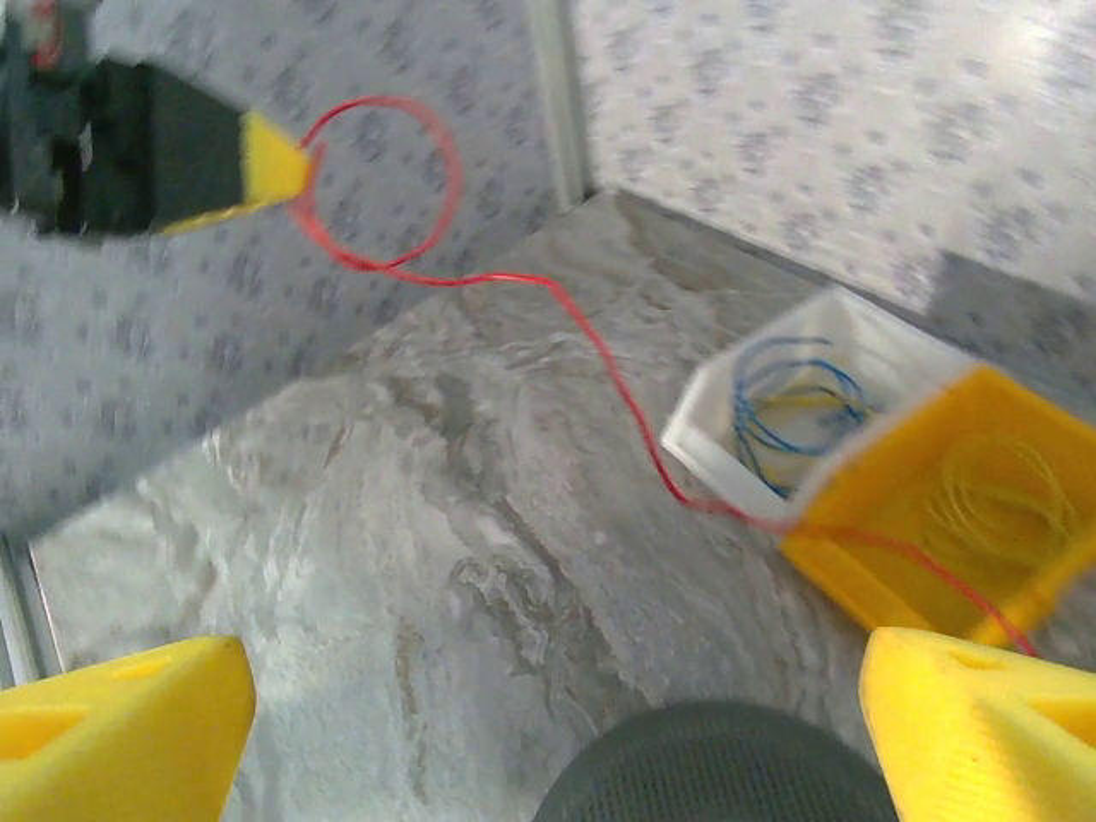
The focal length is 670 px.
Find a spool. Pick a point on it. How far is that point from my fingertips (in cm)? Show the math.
Where the fingertips would meet: pixel (557, 665), depth ≈ 9.3 cm
Spool: pixel (711, 762), depth ≈ 32.7 cm
Forward = object depth - fingertip depth = 32.7 - 9.3 = 23.4 cm
Right of the fingertips ≈ 7.8 cm
Down from the fingertips ≈ 13.7 cm
Distance = √(forward² + right² + down²) = √(23.4² + 7.8² + 13.7²) = 28.2 cm
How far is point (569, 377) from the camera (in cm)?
61.9
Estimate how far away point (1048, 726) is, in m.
0.064
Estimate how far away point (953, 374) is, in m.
0.448
